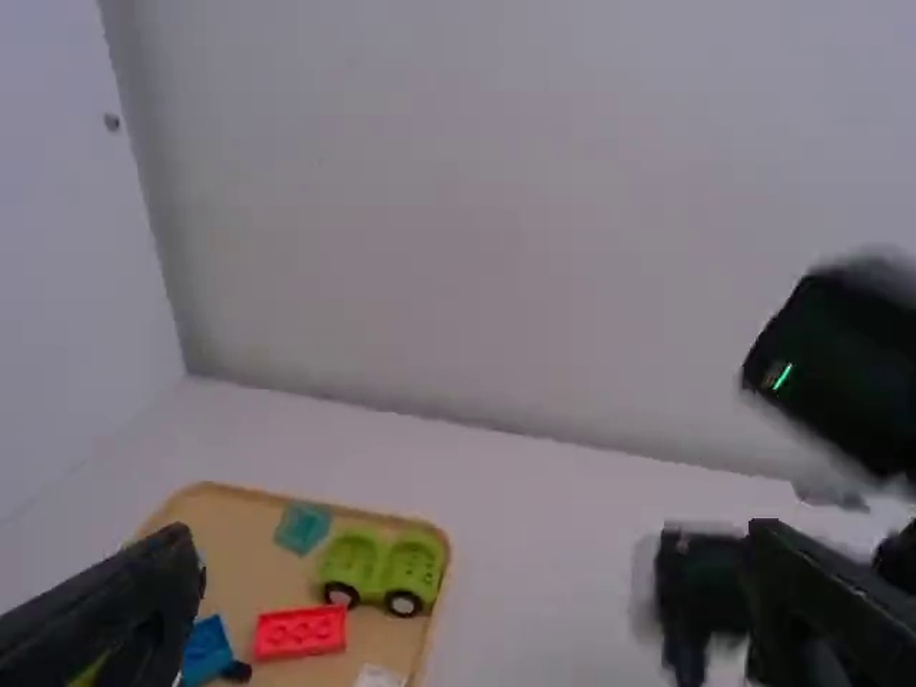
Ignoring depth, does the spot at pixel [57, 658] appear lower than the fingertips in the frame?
Yes

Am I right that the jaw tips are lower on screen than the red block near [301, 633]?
No

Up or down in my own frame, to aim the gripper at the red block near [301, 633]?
Down

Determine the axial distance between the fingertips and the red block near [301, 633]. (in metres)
0.199 m

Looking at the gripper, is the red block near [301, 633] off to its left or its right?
Left

